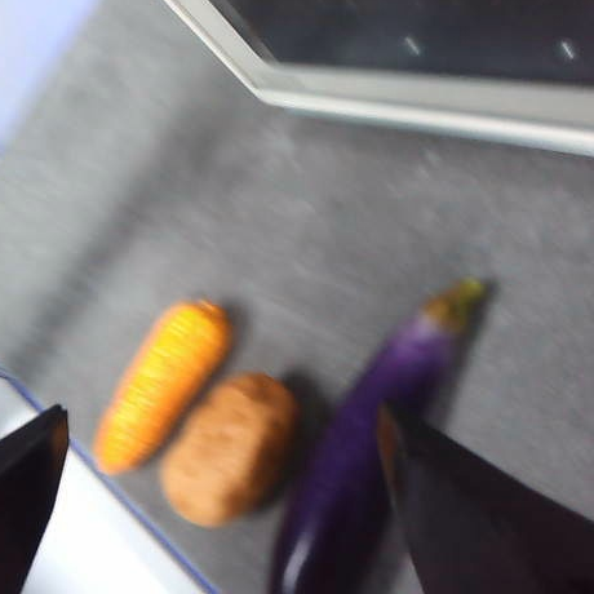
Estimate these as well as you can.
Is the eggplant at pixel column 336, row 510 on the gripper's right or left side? right
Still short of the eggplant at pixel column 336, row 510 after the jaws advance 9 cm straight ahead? Yes.
